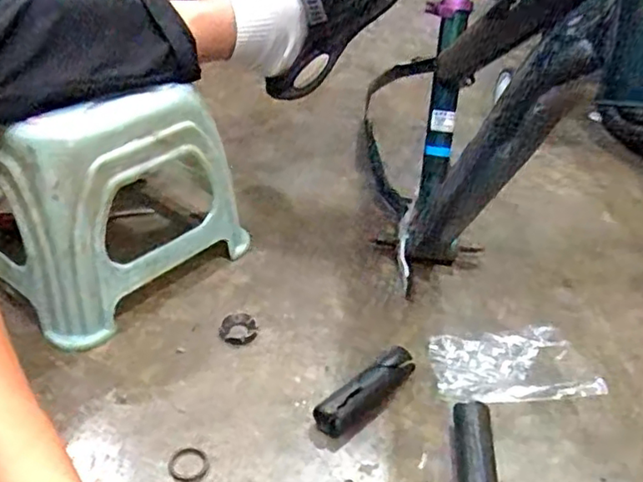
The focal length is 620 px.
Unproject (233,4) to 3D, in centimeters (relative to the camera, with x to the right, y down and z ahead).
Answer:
(-10.5, -28.2, 73.8)

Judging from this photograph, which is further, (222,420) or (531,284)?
(531,284)

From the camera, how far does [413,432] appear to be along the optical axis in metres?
0.59

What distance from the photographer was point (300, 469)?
0.54 meters

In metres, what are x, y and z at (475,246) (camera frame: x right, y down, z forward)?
(0.195, 0.007, 0.804)

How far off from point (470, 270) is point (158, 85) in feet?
1.42

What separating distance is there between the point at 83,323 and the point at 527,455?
0.45m

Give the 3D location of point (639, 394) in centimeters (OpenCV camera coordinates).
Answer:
(31.5, 15.2, 63.8)

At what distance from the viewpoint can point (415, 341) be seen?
0.68 m

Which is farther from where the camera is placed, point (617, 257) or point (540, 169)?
point (540, 169)

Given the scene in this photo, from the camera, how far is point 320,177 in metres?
0.96

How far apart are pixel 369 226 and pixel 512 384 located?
0.31m

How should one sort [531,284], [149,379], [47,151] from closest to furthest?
[47,151]
[149,379]
[531,284]

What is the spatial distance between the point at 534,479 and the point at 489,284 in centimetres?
27.0

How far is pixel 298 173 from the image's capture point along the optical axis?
965mm

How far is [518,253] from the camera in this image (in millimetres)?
825

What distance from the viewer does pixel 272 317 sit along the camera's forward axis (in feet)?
2.27

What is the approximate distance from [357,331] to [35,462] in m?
0.45

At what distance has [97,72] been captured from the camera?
0.61 metres

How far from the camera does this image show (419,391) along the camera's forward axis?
628 millimetres

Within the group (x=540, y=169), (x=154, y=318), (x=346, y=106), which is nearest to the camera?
(x=154, y=318)

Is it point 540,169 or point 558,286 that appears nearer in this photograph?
point 558,286

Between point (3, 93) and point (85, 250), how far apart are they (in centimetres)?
16.3
